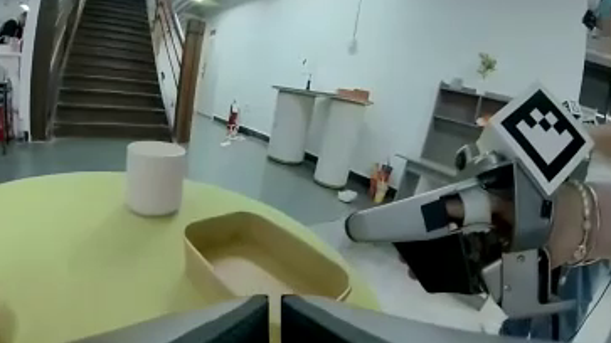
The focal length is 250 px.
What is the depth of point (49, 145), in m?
1.736
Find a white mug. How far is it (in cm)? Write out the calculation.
Location: (155, 179)
Endpoints: (125, 179), (184, 179)
Apparent size = 184 - 125 = 59 px
True size ≈ 8.2 cm
Distance from the camera = focal length · true size / apparent size = 250 · 8.2 / 59 = 34.7 cm
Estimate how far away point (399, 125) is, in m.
2.012
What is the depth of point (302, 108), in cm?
242.7
